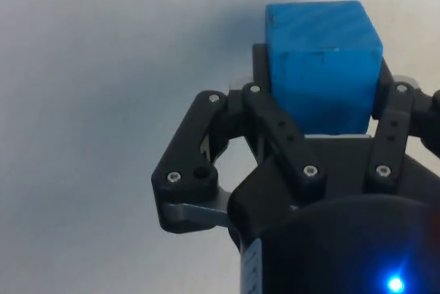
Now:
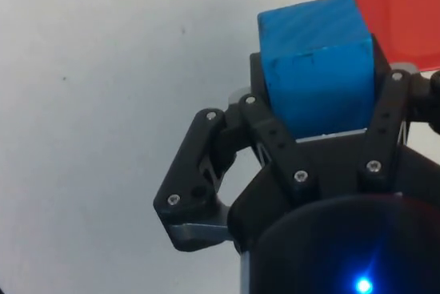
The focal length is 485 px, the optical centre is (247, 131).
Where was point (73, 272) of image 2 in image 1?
[81, 242]
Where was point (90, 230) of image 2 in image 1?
[133, 197]
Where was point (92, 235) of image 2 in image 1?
[132, 203]
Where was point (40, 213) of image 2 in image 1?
[78, 161]
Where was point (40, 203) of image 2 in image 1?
[84, 149]
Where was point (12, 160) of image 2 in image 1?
[76, 83]
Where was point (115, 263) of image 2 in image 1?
[143, 243]
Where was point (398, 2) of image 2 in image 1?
out of view
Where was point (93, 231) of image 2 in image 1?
[136, 199]
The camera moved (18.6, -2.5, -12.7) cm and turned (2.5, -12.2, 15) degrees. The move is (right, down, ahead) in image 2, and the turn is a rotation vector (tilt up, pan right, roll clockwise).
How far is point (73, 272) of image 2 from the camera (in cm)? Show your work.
In image 1: (81, 242)
Lens distortion: small
Corrected for the turn = (81, 242) rotated by (-2.5, 12.2, -15) degrees = (223, 284)
Shift in x = 223 - 73 = 150 px
Pixels from centre = 223 - 247 = -24 px
Depth = (focal length * move right - pixels from centre * move ahead) / shift = (485 * 18.6 - (-24) * (-12.7)) / 150 = (9021 - 304.8) / 150 = 8716.2 / 150 = 58.1 cm
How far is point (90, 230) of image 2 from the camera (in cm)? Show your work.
In image 1: (133, 197)
Lens distortion: small
Corrected for the turn = (133, 197) rotated by (-2.5, 12.2, -15) degrees = (260, 230)
Shift in x = 260 - 90 = 170 px
Pixels from centre = 260 - 247 = 13 px
Depth = (focal length * move right - pixels from centre * move ahead) / shift = (485 * 18.6 - 13 * (-12.7)) / 170 = (9021 - (-165.1)) / 170 = 9186.1 / 170 = 54.0 cm
